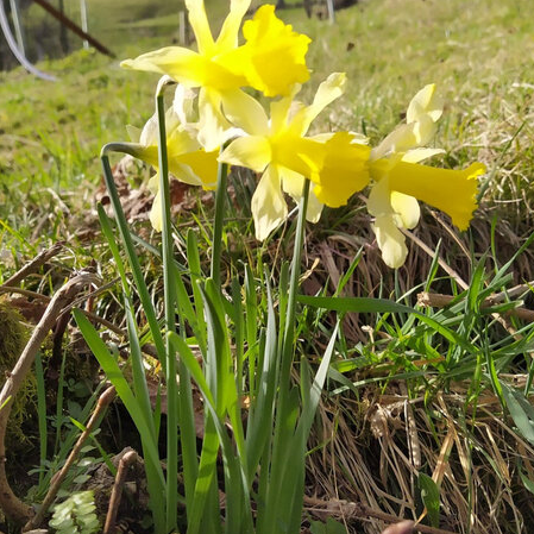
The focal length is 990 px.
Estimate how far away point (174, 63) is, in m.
0.500
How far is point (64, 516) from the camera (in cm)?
54.3
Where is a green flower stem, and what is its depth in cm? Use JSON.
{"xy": [170, 322], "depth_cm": 52.7}
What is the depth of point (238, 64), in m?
0.494
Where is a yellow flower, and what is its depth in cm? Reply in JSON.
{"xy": [227, 55], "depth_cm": 49.8}
